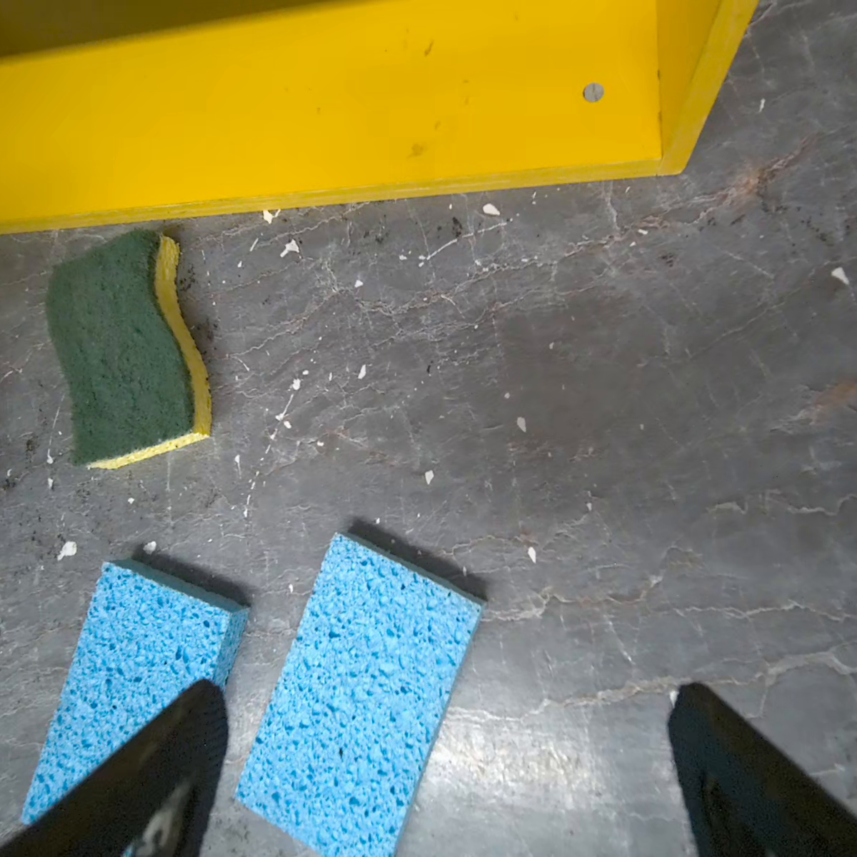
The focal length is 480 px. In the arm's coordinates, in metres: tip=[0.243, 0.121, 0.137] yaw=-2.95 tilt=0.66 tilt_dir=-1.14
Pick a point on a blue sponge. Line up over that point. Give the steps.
Blue sponge: pixel (388, 626)
Going straight down, the gripper lands at: (509, 600)
Gap right in the picture ≈ -0.053 m
Gap up in the picture ≈ -0.010 m
Picture right, in the arm's axes = (cos(yaw), sin(yaw)) = (cos(-2.95), sin(-2.95)) = (-0.982, -0.190)
Picture up, in the arm's axes = (-sin(yaw), cos(yaw)) = (0.190, -0.982)
Move = gap right * picture right + gap up * picture up = -0.053 * (-0.982, -0.190) + (-0.010) * (0.190, -0.982) = (0.050, 0.020) m
Target = tip + move = (0.243, 0.121) + (0.050, 0.020) = (0.293, 0.141) m
Length of the move = sqrt(0.050^2 + 0.020^2) = 0.054 m
Already lined up (within 0.02 m)? 0.054 >= 0.02, so no
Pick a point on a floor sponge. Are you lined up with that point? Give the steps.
Floor sponge: pixel (135, 373)
Going straight down, the gripper lands at: (509, 600)
Gap right in the picture ≈ -0.187 m
Gap up in the picture ≈ 0.101 m
Picture right, in the arm's axes = (cos(yaw), sin(yaw)) = (cos(-2.95), sin(-2.95)) = (-0.982, -0.190)
Picture up, in the arm's axes = (-sin(yaw), cos(yaw)) = (0.190, -0.982)
Move = gap right * picture right + gap up * picture up = -0.187 * (-0.982, -0.190) + 0.101 * (0.190, -0.982) = (0.203, -0.064) m
Target = tip + move = (0.243, 0.121) + (0.203, -0.064) = (0.446, 0.057) m
Length of the move = sqrt(0.203^2 + (-0.064)^2) = 0.213 m
Lined up (within 0.02 m)? 0.213 >= 0.02, so no
